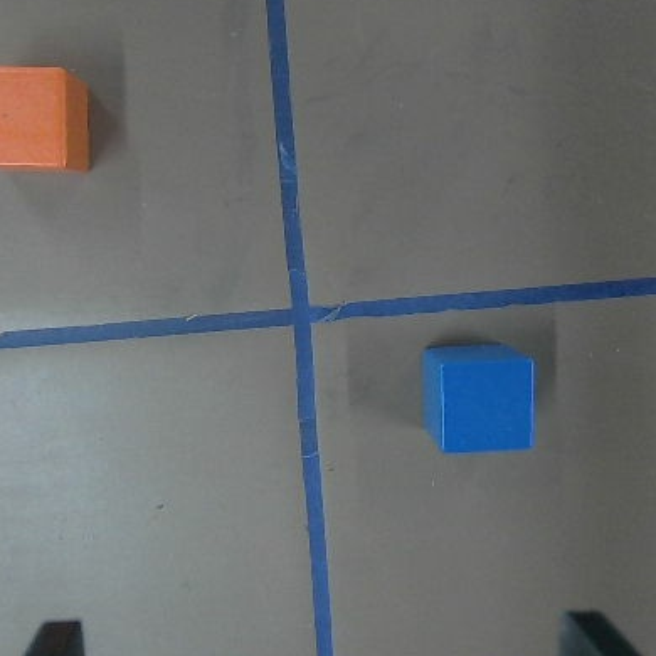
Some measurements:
Q: Of right or left, which half of the picture lacks the orange block near (26, 111)?
A: right
Q: If a laser pointer's dot moved from the blue block near (478, 386) to the orange block near (26, 111) on a screen displaying this picture, would it travel left or right?
A: left
